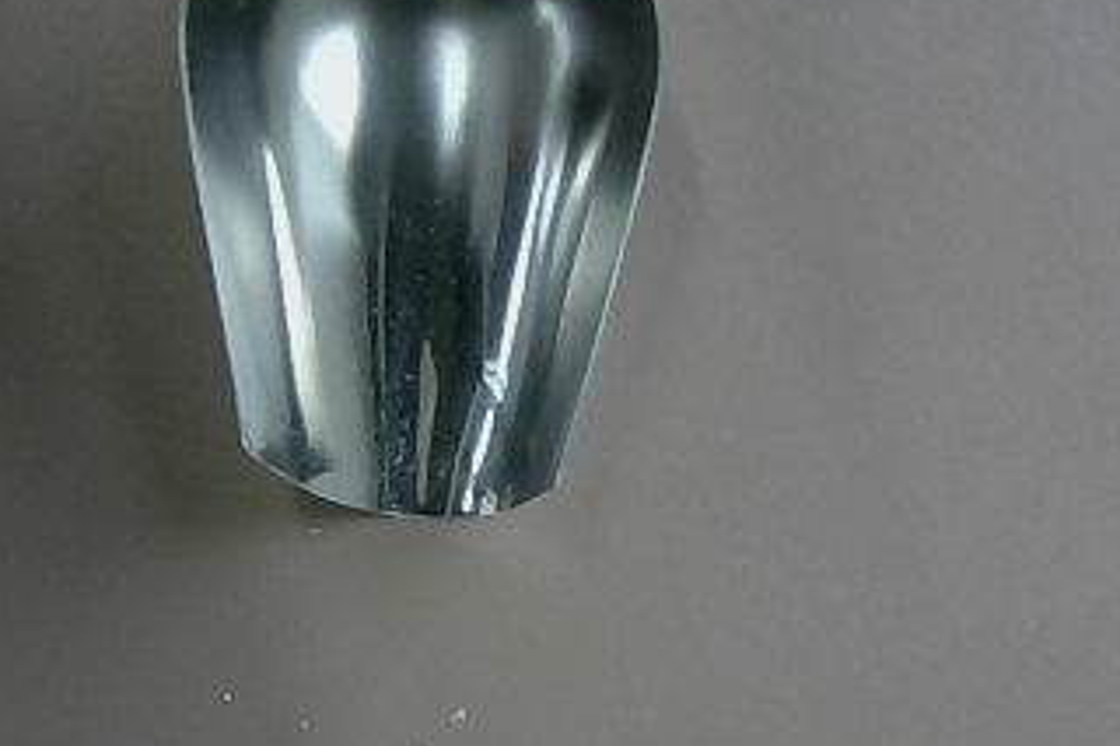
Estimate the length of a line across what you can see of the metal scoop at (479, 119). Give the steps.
True span ≈ 9.3 cm
Endpoints: (190, 119), (649, 119)
Apparent span = 649 - 190 = 459 px
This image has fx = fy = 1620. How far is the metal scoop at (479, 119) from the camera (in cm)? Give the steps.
Distance from the camera = focal length · true span / apparent span = 1620 · 9.3 / 459 = 32.8 cm
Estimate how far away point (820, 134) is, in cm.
37.0
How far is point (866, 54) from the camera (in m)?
0.369
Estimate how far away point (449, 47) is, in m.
0.339
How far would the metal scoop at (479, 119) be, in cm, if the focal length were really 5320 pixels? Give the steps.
Distance from the camera = focal length · true span / apparent span = 5320 · 9.3 / 459 = 107.8 cm
